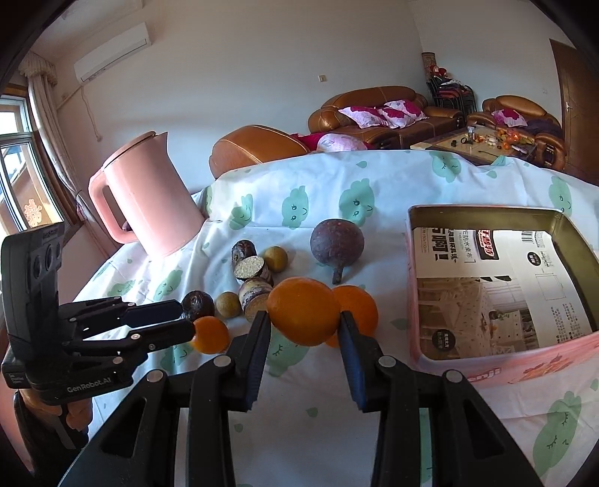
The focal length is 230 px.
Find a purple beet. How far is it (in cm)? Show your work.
Location: (336, 241)
Opposite edges: (318, 261), (361, 231)
Span in the image = √((361 − 318)² + (261 − 231)²) = 52 px
Actual span ≈ 4.8 cm
Distance = focal length × actual span ÷ span in the image = 230 × 4.8 ÷ 52 = 21.2 cm
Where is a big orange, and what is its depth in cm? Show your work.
Location: (302, 306)
Opposite edges: (277, 285), (331, 335)
Span in the image = √((331 − 277)² + (335 − 285)²) = 74 px
Actual span ≈ 3.8 cm
Distance = focal length × actual span ÷ span in the image = 230 × 3.8 ÷ 74 = 11.8 cm
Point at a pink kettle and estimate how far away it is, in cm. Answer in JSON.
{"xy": [159, 208], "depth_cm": 33.5}
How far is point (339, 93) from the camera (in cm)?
230.7
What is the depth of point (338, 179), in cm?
28.3
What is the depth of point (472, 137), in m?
1.214
